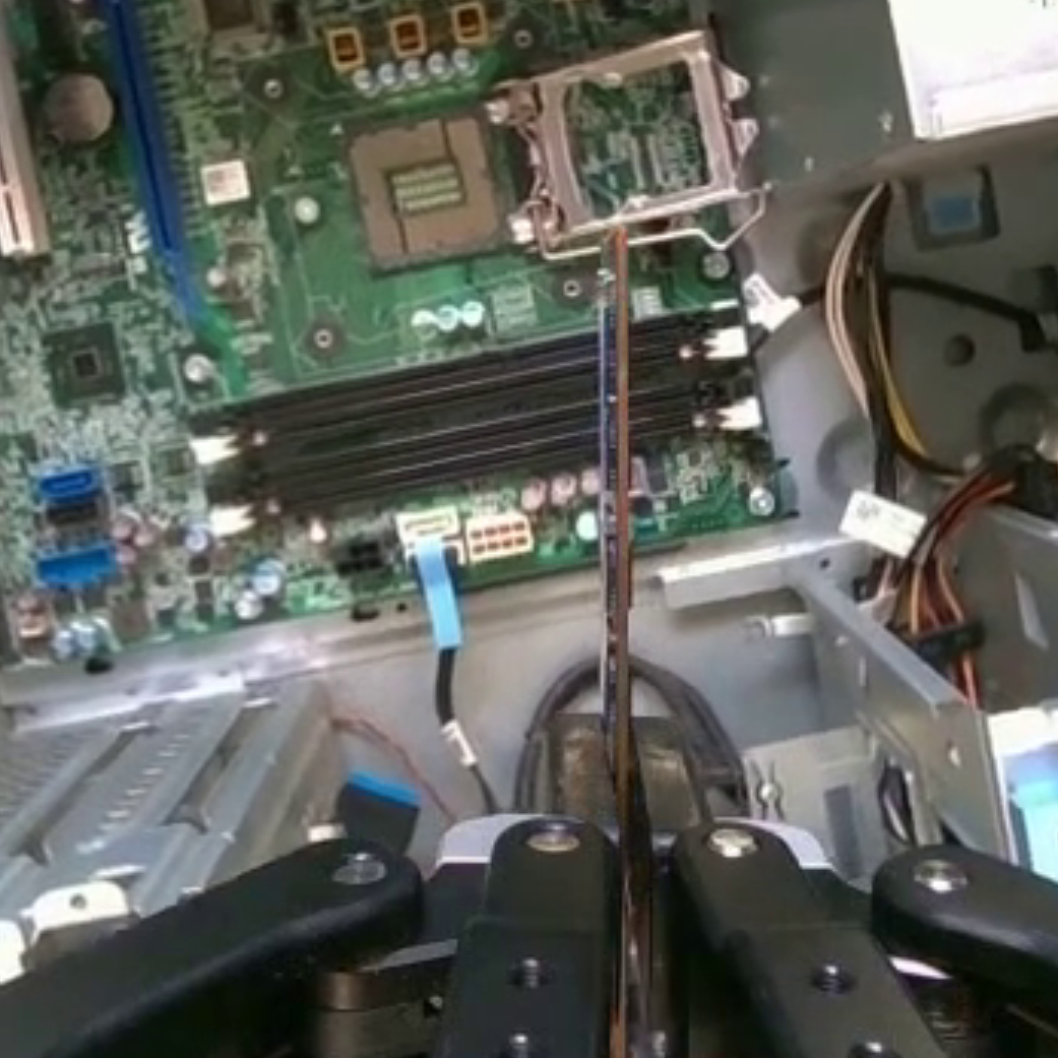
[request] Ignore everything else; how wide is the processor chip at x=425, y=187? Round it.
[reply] 4 cm.
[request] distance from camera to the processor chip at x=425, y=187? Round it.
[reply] 36 cm.
